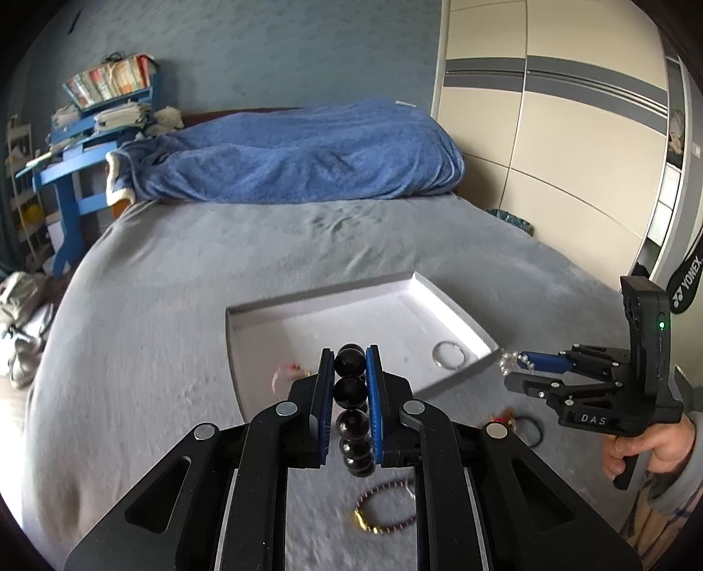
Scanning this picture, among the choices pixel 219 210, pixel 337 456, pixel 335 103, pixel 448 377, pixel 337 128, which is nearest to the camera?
pixel 337 456

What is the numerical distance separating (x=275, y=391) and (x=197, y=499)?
23.1 cm

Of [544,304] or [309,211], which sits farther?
[309,211]

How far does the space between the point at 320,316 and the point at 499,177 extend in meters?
1.544

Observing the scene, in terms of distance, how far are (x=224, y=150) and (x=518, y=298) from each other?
39.24 inches

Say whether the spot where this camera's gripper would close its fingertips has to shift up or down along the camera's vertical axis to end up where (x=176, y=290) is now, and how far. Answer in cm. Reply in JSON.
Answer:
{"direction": "up", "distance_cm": 3.6}

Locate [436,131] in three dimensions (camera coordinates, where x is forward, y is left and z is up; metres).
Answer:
(0.965, -0.358, 0.674)

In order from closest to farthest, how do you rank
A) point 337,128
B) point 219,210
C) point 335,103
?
point 219,210 → point 337,128 → point 335,103

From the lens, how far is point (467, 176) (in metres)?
1.604

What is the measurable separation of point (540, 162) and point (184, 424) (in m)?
1.675

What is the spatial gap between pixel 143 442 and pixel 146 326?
0.614 ft

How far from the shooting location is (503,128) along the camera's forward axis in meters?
1.220

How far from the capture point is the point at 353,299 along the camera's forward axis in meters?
0.397

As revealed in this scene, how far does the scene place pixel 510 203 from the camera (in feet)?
4.383

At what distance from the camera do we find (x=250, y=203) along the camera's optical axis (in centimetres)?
82.4

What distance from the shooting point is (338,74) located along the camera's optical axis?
1334 mm

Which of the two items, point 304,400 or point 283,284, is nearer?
point 304,400

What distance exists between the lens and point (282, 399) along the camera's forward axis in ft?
0.839

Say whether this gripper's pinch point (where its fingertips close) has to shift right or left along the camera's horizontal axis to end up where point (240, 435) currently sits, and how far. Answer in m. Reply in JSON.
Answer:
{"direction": "left", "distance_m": 0.035}

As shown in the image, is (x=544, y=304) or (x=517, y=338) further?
(x=544, y=304)

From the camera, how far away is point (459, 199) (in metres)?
1.043

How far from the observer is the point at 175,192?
0.718m

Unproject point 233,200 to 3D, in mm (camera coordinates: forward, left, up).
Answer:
(804, 393, 301)

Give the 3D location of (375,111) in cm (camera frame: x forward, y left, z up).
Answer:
(104.7, -10.8, 82.2)

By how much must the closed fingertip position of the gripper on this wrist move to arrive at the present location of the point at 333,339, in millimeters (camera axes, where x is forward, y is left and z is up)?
(205, 22, -27)

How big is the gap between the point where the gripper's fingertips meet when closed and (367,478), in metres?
0.146

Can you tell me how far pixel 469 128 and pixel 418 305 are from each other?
66.39 inches
